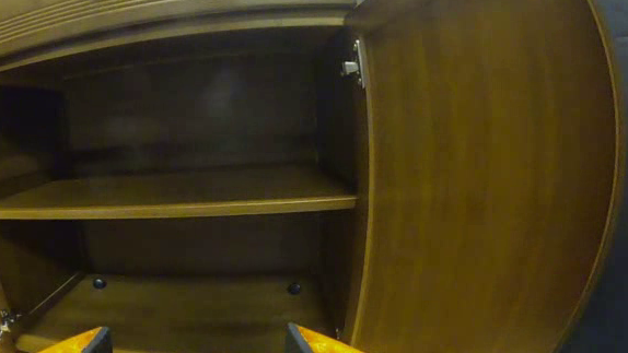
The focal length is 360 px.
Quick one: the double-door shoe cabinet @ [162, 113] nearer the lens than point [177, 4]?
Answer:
Nope
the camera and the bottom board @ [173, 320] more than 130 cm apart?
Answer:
Nope
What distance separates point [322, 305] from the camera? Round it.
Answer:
67 cm
